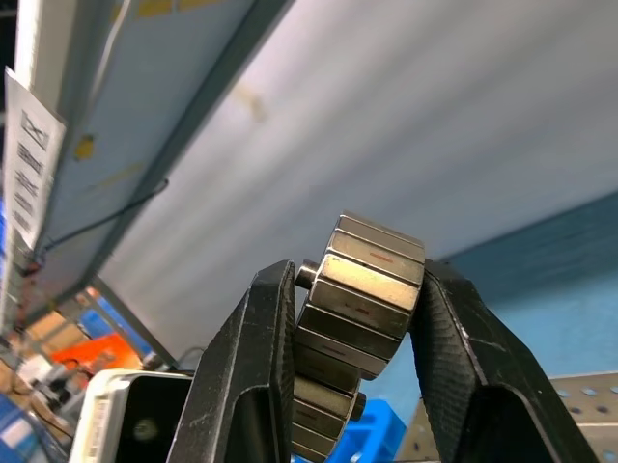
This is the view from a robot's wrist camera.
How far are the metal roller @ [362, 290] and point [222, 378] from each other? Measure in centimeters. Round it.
3
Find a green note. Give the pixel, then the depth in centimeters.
green note not visible
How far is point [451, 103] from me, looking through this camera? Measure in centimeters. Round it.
46
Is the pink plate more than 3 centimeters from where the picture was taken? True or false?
not visible
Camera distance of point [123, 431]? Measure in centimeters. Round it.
13
